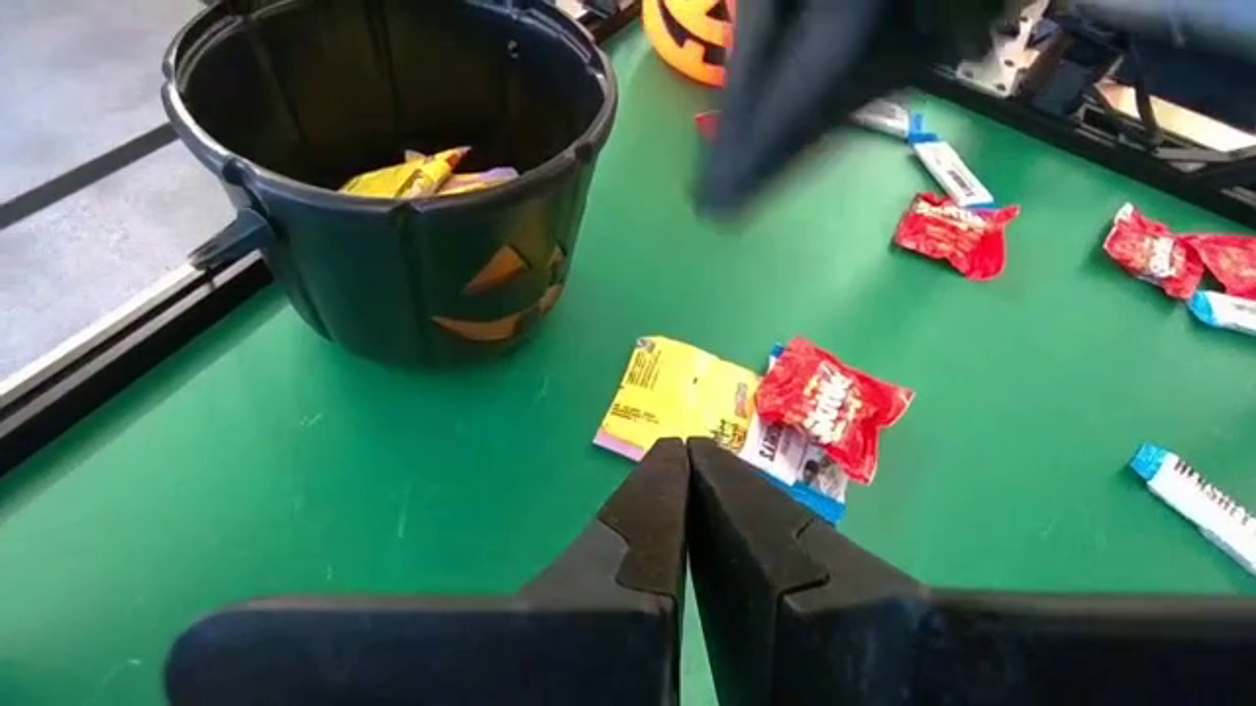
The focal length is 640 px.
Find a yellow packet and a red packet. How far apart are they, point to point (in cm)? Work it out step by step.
Yellow packet: pixel (687, 393), depth ≈ 34.0 cm
Red packet: pixel (821, 399), depth ≈ 33.2 cm
Difference in the image plane ≈ 6.9 cm
Depth difference = 34.0 - 33.2 = 0.8 cm
Total distance = sqrt(difference in the image plane^2 + depth difference^2) = sqrt(6.9^2 + 0.8^2) = 6.9 cm
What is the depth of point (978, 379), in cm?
38.6
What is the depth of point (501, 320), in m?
0.30
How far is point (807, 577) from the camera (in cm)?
6.1
